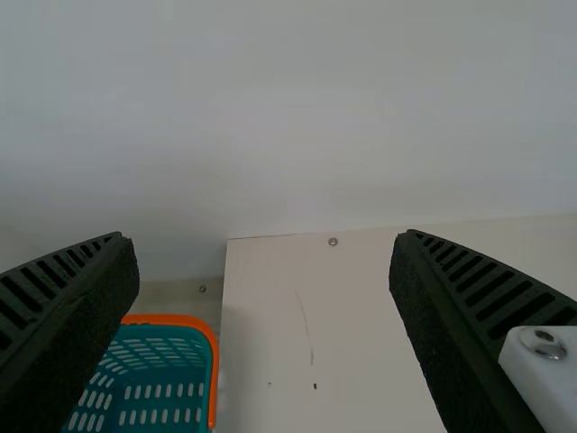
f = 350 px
From the viewpoint of this photo, point (20, 171) is 17.4 inches away.
Point (116, 406) appears at a camera distance of 22.3 inches.
In camera coordinates, point (227, 245) has a depth of 22.4 inches.
The distance separating point (191, 87) and point (116, 406) is roughly 20.6 inches.
